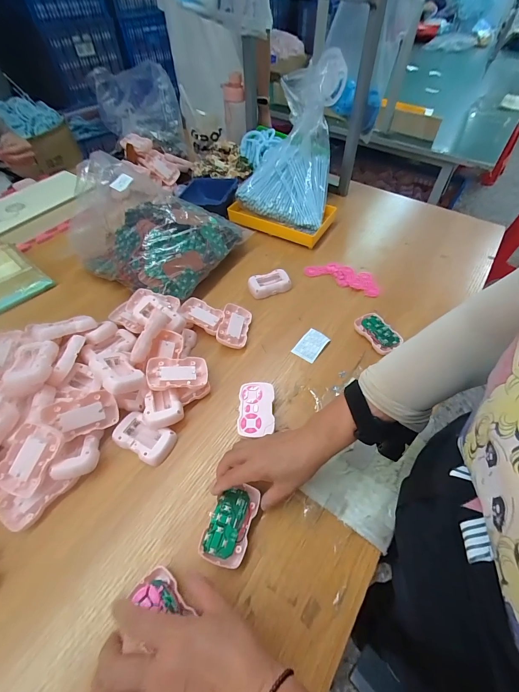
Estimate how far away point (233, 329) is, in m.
0.559
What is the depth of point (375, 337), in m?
0.562
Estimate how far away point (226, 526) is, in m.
0.374
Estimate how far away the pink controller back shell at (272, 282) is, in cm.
65.1
